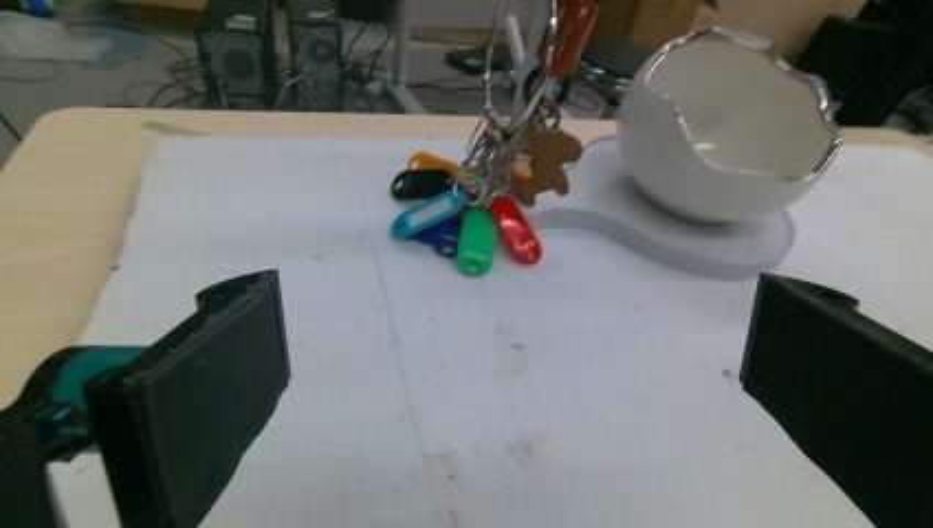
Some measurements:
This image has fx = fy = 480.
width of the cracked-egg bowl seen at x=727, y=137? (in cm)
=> Something like 12.9 cm.
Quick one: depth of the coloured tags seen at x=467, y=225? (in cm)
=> The coloured tags seen at x=467, y=225 sits about 28.9 cm away.
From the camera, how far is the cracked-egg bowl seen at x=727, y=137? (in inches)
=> 14.7 in, roughly.
